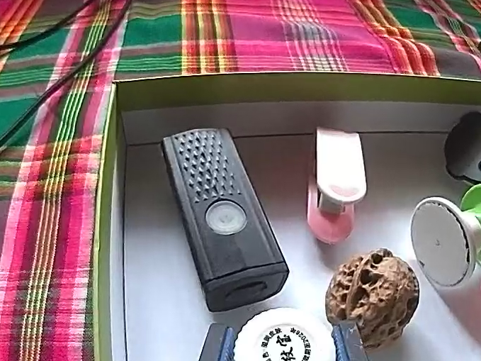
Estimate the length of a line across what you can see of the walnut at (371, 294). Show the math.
Real size: about 2.8 cm
Opposite edges: (336, 271), (410, 320)
Apparent size = sqrt((410 - 336)^2 + (320 - 271)^2) = 89 px
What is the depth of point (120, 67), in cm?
21.4
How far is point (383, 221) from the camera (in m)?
0.173
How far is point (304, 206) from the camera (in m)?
0.172
